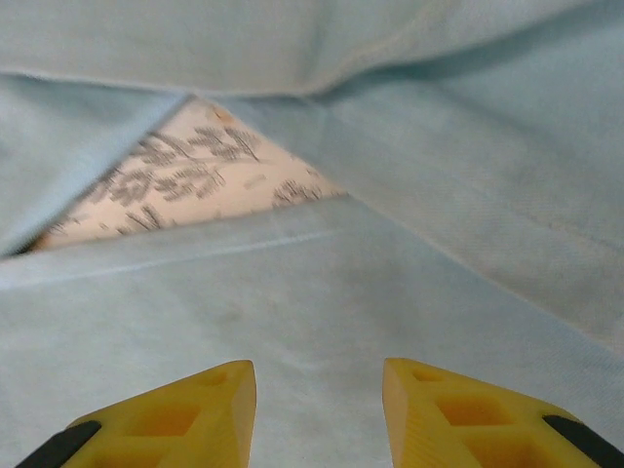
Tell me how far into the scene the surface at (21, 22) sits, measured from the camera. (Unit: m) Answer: 0.207 metres.
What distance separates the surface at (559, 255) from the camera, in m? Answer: 0.155 metres.
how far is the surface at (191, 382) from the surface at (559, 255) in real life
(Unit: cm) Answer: 14.9 centimetres.
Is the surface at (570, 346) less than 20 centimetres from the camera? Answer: Yes.
